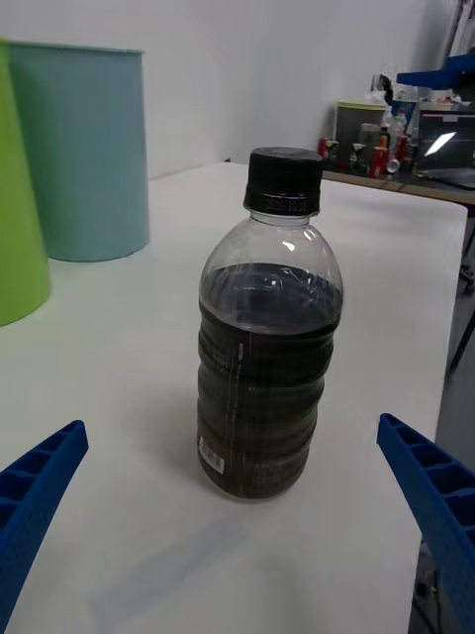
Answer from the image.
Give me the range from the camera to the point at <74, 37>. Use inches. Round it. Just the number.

22

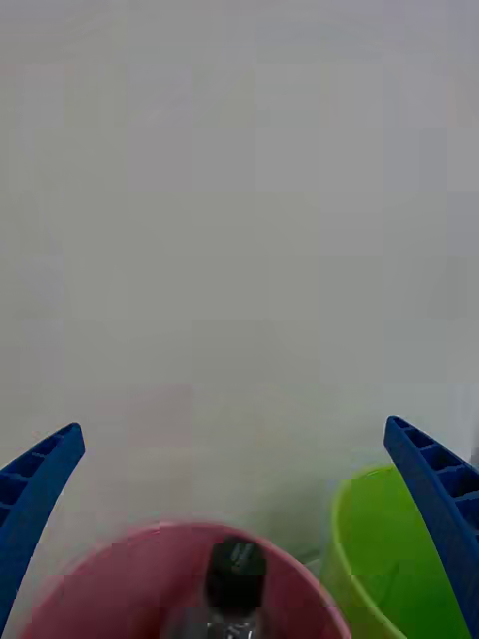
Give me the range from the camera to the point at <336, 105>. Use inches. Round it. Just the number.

12

